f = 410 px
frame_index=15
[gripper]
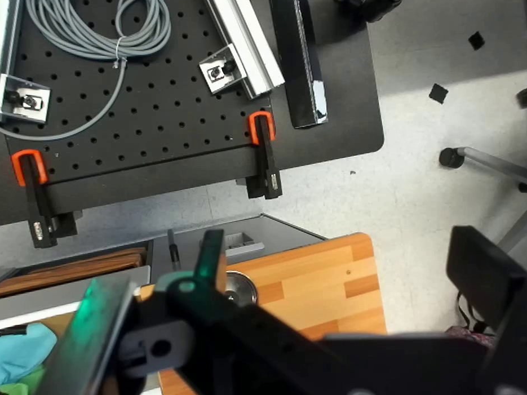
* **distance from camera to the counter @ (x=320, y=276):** 70.1 cm.
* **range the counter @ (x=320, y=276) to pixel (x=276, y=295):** 7.9 cm.
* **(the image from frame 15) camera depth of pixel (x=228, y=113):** 49.7 cm.
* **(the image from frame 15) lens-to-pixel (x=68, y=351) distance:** 8.6 cm.
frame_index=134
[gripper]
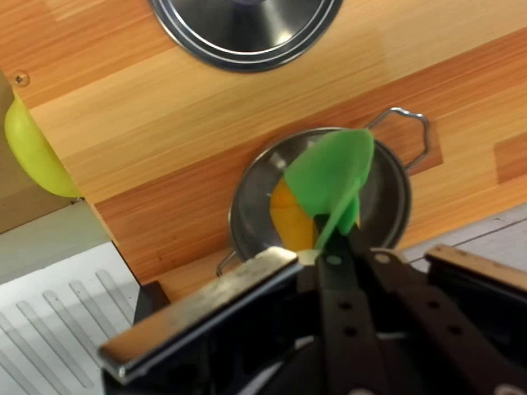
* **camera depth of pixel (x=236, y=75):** 22.1 cm.
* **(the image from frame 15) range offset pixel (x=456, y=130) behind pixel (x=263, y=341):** 125.7 cm.
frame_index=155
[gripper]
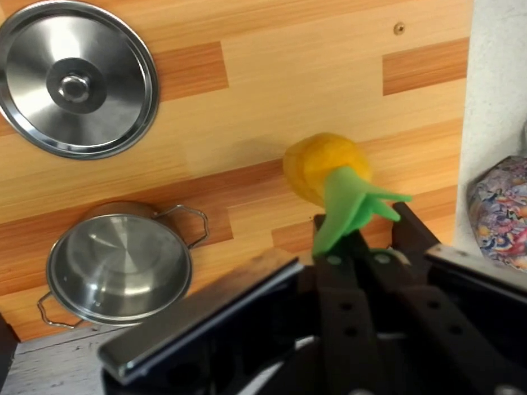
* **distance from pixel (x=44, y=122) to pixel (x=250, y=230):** 16.6 cm.
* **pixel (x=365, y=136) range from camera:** 31.0 cm.
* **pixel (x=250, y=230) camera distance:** 33.7 cm.
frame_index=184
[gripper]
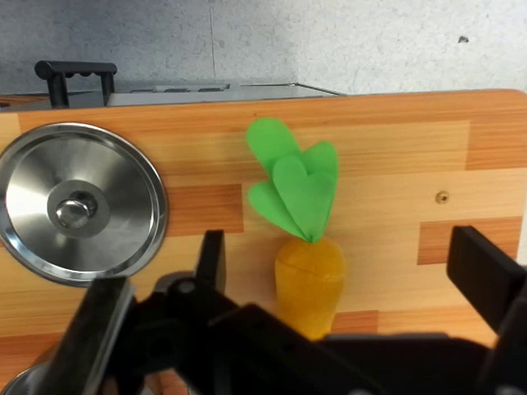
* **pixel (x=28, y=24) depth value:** 72.4 cm.
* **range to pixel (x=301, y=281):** 23.4 cm.
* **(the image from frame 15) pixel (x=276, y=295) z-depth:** 68.9 cm.
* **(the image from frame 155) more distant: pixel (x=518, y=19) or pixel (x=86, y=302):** Pixel (x=518, y=19).
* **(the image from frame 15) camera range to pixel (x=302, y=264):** 69.5 cm.
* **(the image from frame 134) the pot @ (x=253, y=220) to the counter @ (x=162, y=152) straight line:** 6.5 cm.
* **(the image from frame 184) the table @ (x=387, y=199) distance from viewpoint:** 24.7 cm.
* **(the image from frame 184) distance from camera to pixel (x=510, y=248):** 25.4 cm.
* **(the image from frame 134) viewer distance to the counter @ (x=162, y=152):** 23.5 cm.
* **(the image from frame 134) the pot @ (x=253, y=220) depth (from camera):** 24.0 cm.
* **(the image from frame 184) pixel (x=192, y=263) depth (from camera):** 25.8 cm.
